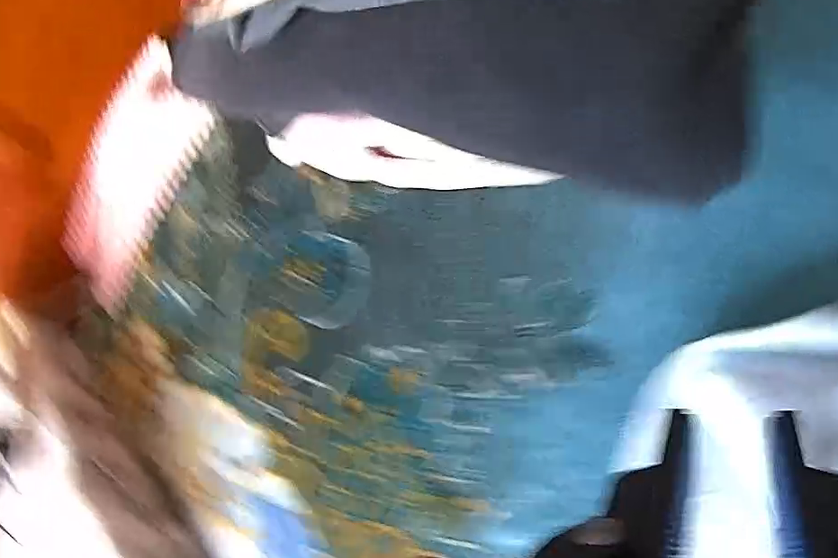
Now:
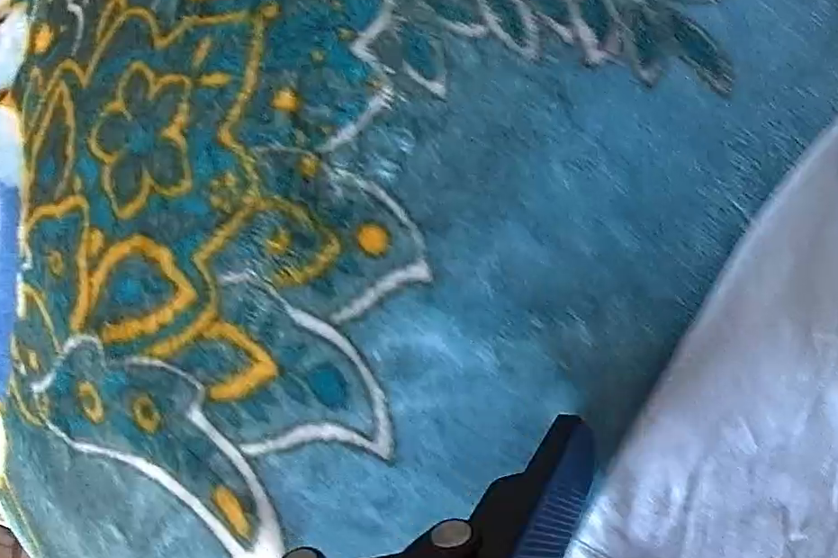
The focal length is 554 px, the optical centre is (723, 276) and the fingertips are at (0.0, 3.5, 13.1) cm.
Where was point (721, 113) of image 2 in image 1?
[616, 385]
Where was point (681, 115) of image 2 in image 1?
[593, 397]
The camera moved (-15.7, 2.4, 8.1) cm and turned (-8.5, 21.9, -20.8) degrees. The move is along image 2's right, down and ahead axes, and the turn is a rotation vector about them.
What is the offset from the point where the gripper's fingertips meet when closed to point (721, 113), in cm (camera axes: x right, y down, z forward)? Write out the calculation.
Match in image 1: (616, 385)
Lens distortion: small
Corrected for the turn = (616, 385) rotated by (8.5, -21.9, 20.8) degrees = (350, 219)
Parallax in x = 350 - 721 = -371 px
Pixels from centre = 350 - 723 = -373 px
Depth = (focal length × move right - pixels from centre × move ahead) / parallax = (554 × (-15.7) - (-373) × 8.1) / (-371) = (-8697.8 - (-3021.3)) / (-371) = -5676.5 / (-371) = 15.3 cm
Right of the camera = (x - centre x) × depth / focal length = (721 - 723) × 15.3 / 554 = -0.1 cm
Down from the camera = (y - centre y) × depth / focal length = (113 - 276) × 15.3 / 554 = -4.5 cm
From the fingertips = (right, down, depth) - fingertips = (-0.1, -4.5, 15.3) - (0.0, 3.5, 13.1) = (-0.1, -8.0, 2.2) cm
If I closed now, would that point be between the fingertips? no
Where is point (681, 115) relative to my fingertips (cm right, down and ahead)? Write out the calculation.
Match in image 1: (593, 397)
Lens distortion: small
Corrected for the turn = (593, 397) rotated by (8.5, -21.9, 20.8) degrees = (314, 223)
Parallax in x = 314 - 681 = -367 px
Pixels from centre = 314 - 723 = -409 px
Depth = (focal length × move right - pixels from centre × move ahead) / parallax = (554 × (-15.7) - (-409) × 8.1) / (-367) = (-8697.8 - (-3312.9)) / (-367) = -5384.9 / (-367) = 14.7 cm
Right of the camera = (x - centre x) × depth / focal length = (681 - 723) × 14.7 / 554 = -1.1 cm
Down from the camera = (y - centre y) × depth / focal length = (115 - 276) × 14.7 / 554 = -4.3 cm
From the fingertips = (right, down, depth) - fingertips = (-1.1, -4.3, 14.7) - (0.0, 3.5, 13.1) = (-1.1, -7.8, 1.6) cm
If I closed now, would that point be between the fingertips? no
